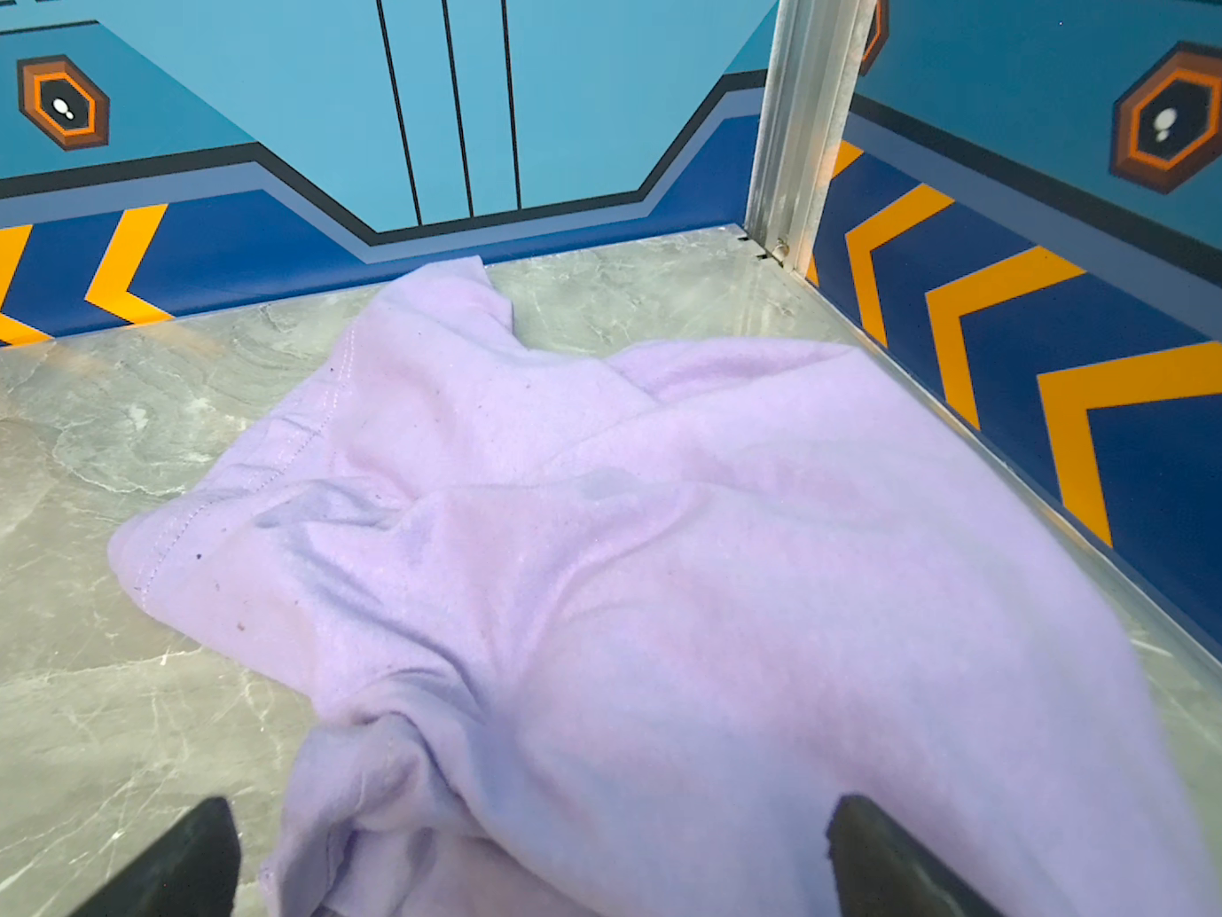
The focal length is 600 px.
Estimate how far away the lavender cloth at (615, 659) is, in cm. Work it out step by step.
Physical span ≈ 32.6 cm
Edges: (109, 554), (1179, 776)
Apparent span = √((1179 - 109)² + (776 - 554)²) = 1093 px
Distance from the camera = focal length · physical span / apparent span = 600 · 32.6 / 1093 = 17.9 cm
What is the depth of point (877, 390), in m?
0.19
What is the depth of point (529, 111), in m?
0.40
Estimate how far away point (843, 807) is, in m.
0.09
